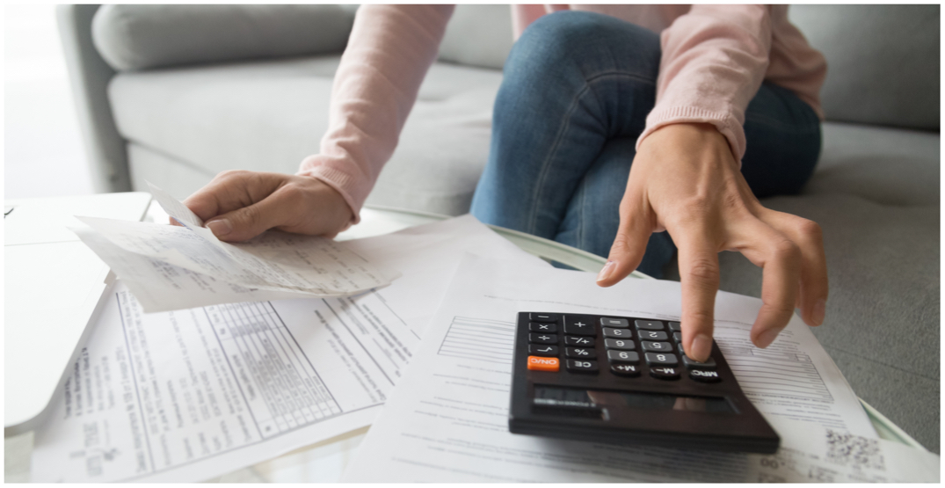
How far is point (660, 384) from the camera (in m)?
0.241
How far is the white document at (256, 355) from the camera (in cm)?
26.0
